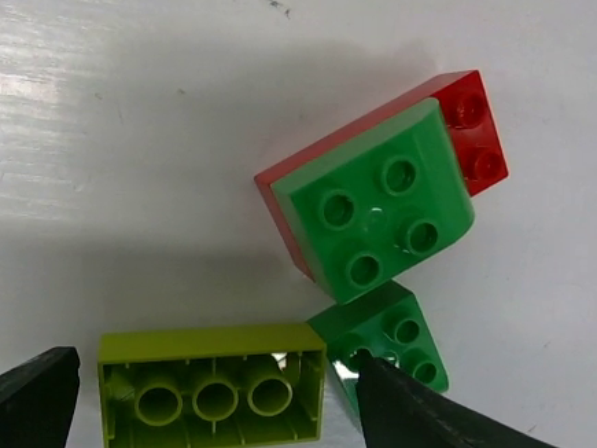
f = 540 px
Suppose someone mistakenly exchanged the positions of the green lego at pixel x=383, y=323 and the green brick at pixel x=218, y=388. Would the green lego at pixel x=383, y=323 end up on the right or left of the green brick at pixel x=218, y=388 from this camera's view?
Answer:
left
To shrink the gap between the red lego at pixel x=460, y=92 and the green brick at pixel x=218, y=388, which way in the picture should the red lego at pixel x=460, y=92 be slid, right or left?
Answer:
left
Suppose the picture is drawn on a screen starting at its top row. Which shows up first, the red lego at pixel x=460, y=92 or the green brick at pixel x=218, y=388?
Answer:
the red lego
